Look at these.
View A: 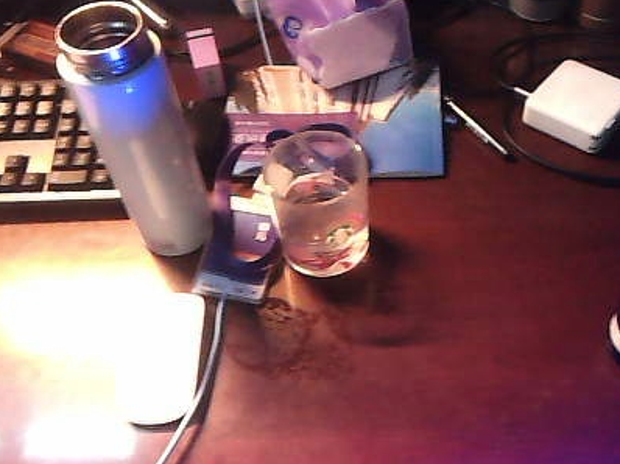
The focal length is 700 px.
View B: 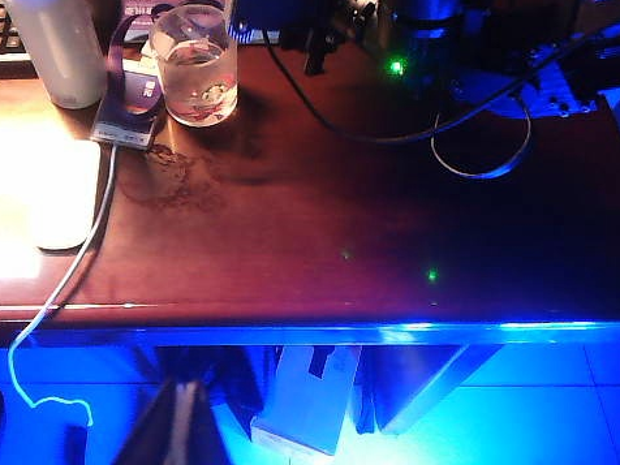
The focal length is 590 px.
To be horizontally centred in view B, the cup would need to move right.
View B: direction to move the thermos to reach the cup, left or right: right
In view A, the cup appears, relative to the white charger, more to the left.
